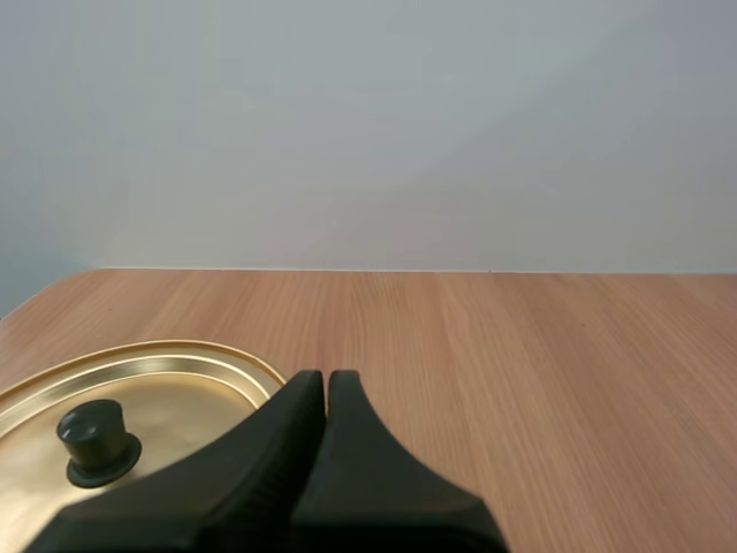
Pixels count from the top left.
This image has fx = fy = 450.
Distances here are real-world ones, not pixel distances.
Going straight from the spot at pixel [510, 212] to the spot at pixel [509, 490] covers 0.293 m.
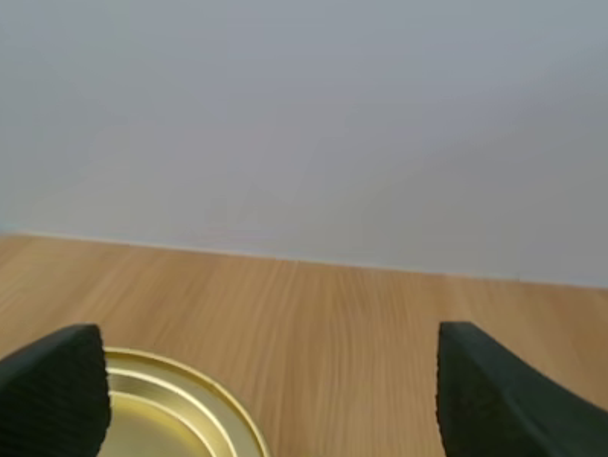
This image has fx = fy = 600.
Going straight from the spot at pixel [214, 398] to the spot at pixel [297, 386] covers 0.132 m.
